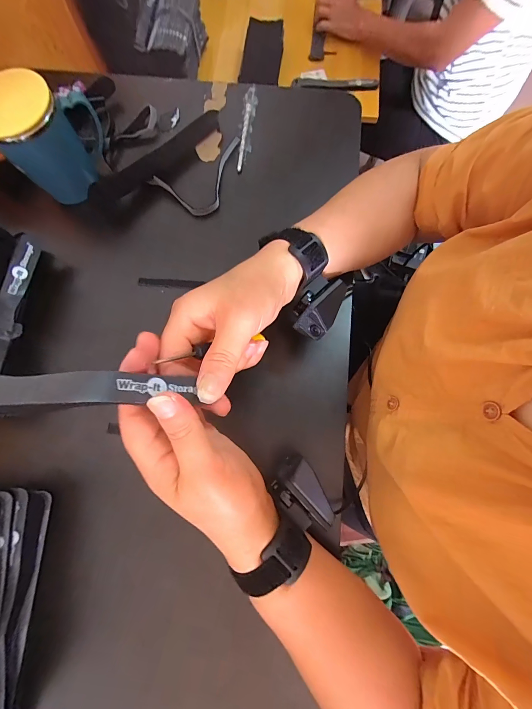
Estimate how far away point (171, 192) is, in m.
0.389
